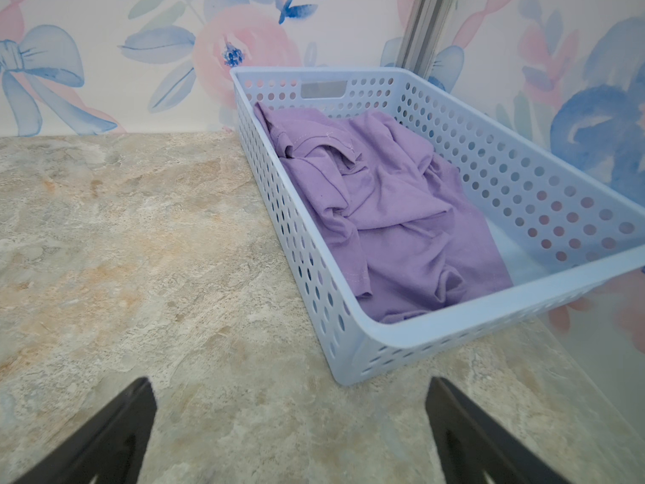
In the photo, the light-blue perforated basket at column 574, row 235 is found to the right of the gripper.
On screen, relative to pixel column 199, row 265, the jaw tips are lower.
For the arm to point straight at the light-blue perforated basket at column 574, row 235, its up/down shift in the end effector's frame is 1.0 inches down.
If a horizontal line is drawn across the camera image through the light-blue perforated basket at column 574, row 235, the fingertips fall below it.
